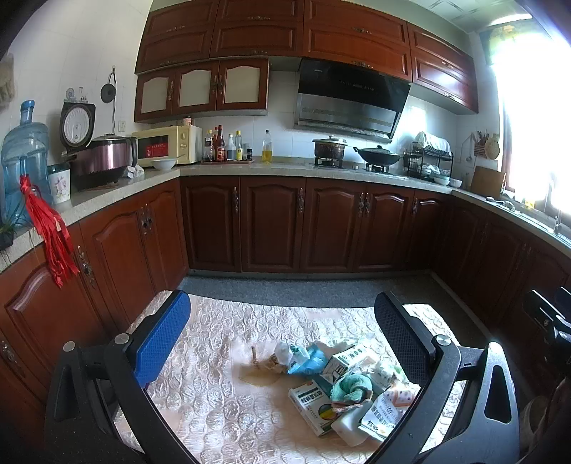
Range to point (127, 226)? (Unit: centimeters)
About 73.2 cm from the camera.
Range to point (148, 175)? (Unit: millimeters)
Its depth is about 977 mm.
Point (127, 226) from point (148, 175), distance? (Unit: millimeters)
About 376 mm.
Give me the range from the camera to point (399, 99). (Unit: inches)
Somewhere near 53.9 in.
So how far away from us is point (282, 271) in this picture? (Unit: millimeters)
Somewhere near 1521 mm.
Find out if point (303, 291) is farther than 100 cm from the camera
Yep
